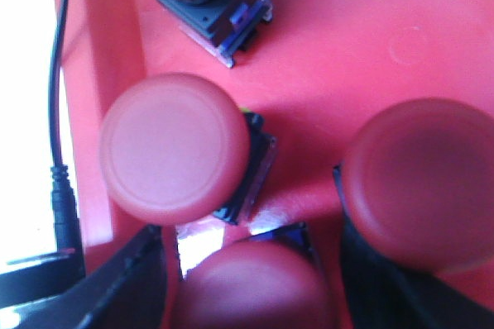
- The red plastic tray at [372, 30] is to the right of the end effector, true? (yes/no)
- Yes
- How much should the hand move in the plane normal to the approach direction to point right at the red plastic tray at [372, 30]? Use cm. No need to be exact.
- 5 cm right / 5 cm up
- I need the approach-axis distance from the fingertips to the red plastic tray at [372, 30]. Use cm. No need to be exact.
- ~8 cm
